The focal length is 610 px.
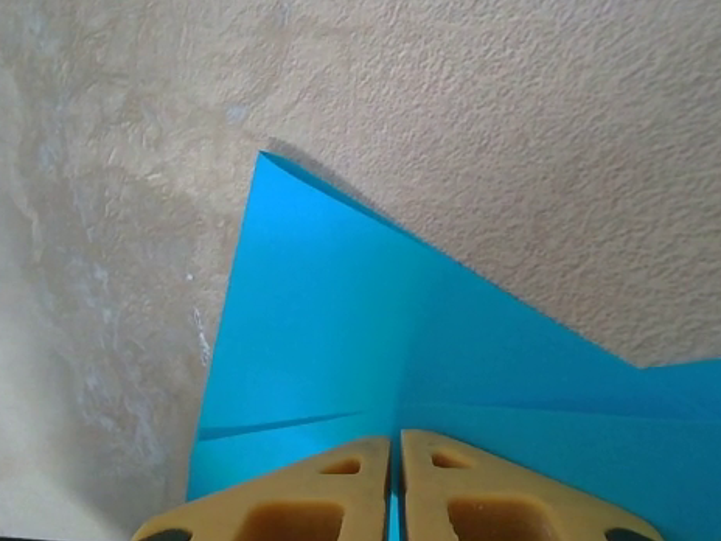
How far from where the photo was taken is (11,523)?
244mm

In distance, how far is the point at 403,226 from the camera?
0.085m

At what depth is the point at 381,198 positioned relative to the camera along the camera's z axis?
0.282 feet

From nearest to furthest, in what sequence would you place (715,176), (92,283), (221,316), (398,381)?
(715,176) < (398,381) < (221,316) < (92,283)

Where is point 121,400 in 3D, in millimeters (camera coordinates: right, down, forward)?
(-59, 32, 156)

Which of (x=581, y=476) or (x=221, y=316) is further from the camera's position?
(x=221, y=316)

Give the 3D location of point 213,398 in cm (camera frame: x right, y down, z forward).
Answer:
(-2.9, 2.5, 12.3)

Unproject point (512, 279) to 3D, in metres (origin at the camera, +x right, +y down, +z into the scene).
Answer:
(0.019, 0.001, 0.076)

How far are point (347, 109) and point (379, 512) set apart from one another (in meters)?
0.052

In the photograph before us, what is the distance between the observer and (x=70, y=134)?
14.0cm

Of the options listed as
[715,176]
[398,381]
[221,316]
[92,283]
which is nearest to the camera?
[715,176]

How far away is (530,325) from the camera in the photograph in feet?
0.248

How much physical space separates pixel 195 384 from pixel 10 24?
96 millimetres

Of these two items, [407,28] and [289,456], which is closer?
[407,28]

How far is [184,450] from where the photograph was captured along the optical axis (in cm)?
14.1

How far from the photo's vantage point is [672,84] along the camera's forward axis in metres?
0.058

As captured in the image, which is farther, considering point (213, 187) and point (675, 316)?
point (213, 187)

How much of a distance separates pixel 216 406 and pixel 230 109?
0.188 feet

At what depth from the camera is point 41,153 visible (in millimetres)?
152

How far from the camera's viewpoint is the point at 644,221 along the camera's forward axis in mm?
63

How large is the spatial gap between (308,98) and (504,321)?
0.043m

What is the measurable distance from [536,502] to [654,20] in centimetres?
5.4

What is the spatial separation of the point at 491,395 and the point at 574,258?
0.074ft
